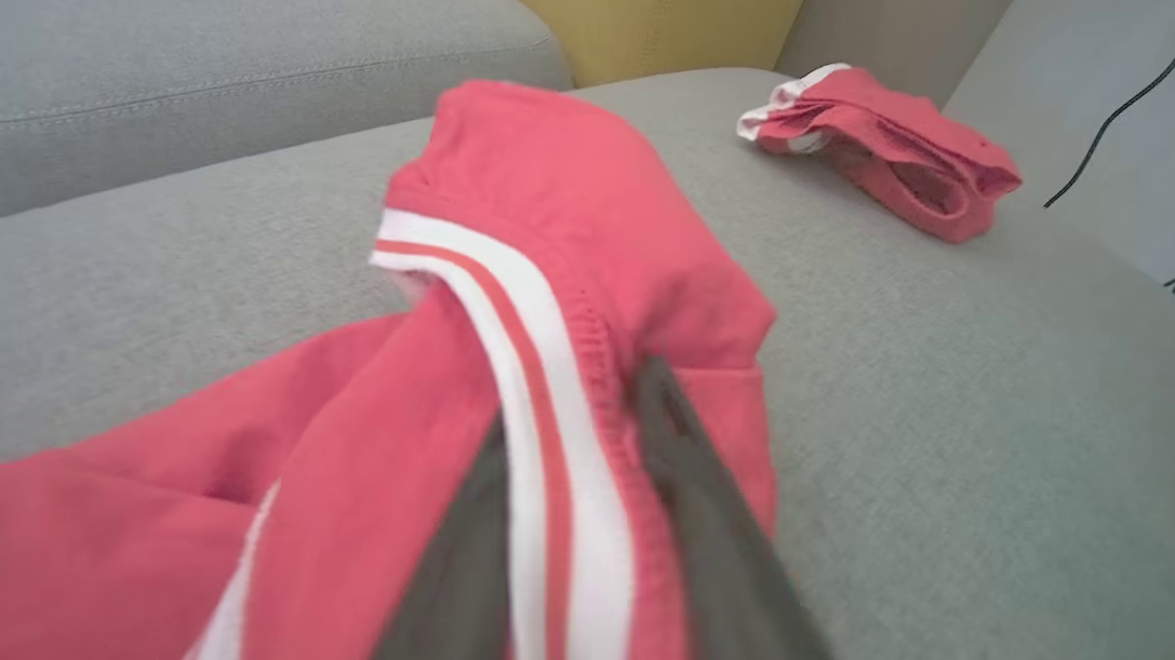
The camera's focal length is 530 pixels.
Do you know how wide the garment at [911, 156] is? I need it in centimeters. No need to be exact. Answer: 6
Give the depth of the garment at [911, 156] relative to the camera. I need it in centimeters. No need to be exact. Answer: 30
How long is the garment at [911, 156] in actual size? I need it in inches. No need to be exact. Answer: 6
